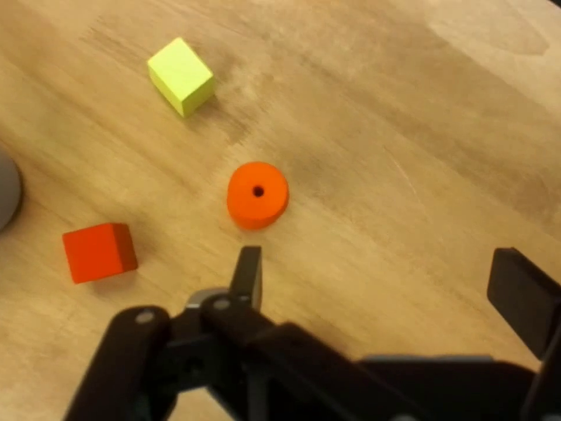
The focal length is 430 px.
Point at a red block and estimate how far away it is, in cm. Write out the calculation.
Pixel: (99, 252)
Edge pixels: (93, 225), (106, 277)
Apparent size = √((106 − 93)² + (277 − 225)²) = 54 px
Real size ≈ 3.3 cm
Distance from the camera = focal length × real size / apparent size = 430 × 3.3 / 54 = 26.3 cm
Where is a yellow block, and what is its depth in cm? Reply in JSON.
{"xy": [182, 77], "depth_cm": 27.5}
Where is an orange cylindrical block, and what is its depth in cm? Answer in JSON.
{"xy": [257, 195], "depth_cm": 26.7}
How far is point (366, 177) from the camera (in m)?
0.305
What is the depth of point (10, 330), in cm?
29.1
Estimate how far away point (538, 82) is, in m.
0.313
